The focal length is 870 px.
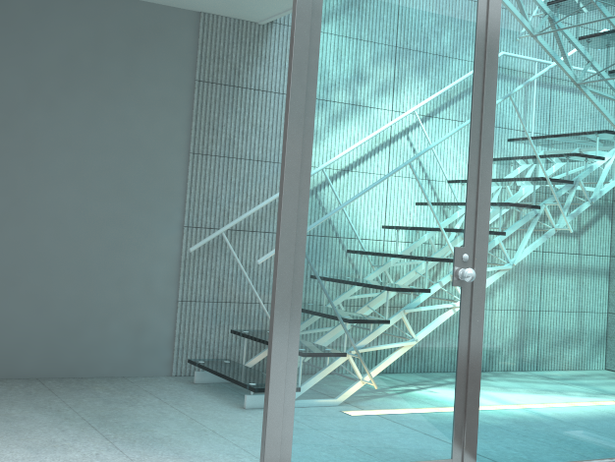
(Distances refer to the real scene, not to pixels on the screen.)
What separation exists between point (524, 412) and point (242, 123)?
2341 millimetres

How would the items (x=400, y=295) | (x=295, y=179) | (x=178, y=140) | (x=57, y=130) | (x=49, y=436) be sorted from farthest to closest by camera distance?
(x=178, y=140), (x=57, y=130), (x=49, y=436), (x=400, y=295), (x=295, y=179)

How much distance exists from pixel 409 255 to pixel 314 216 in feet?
1.33

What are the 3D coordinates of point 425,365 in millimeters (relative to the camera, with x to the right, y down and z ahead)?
(419, 473, 3125)

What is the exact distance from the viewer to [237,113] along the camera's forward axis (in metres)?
4.88

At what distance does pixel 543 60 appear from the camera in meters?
3.36

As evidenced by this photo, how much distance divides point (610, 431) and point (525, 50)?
156 centimetres

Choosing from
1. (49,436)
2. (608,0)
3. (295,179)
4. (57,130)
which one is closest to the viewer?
(295,179)

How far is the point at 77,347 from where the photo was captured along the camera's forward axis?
451 centimetres

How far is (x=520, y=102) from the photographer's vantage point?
10.8 feet

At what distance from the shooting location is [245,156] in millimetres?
4918

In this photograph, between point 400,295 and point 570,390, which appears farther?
point 570,390

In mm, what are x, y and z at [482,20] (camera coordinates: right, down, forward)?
(654, -785, 3206)

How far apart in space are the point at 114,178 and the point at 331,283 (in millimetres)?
2024

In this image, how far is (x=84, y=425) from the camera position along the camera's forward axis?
3.50 m

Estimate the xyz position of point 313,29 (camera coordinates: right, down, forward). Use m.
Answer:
(0.02, -0.67, 2.86)

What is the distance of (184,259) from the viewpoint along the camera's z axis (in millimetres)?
4762

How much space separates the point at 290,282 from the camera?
9.31 ft

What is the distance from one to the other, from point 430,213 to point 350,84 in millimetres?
556

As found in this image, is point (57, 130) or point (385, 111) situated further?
point (57, 130)

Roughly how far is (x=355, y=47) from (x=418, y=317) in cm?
97

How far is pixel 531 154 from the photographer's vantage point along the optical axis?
10.9 ft
